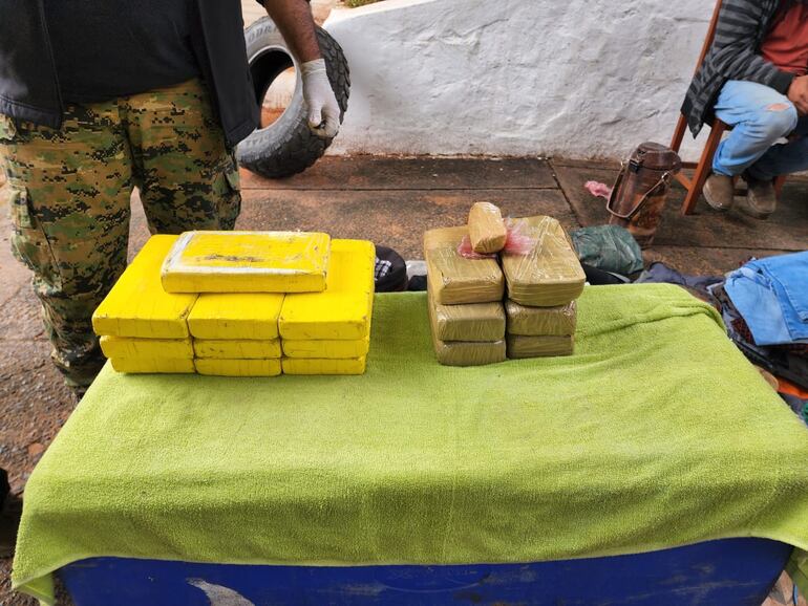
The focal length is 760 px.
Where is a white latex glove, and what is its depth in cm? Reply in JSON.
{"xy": [320, 100], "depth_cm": 163.6}
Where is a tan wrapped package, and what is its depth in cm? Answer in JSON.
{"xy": [544, 267], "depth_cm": 121.5}
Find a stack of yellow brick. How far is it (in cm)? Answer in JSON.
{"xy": [238, 316], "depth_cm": 112.9}
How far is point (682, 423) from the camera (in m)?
1.12
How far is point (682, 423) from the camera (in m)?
1.12
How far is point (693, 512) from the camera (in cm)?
106.5
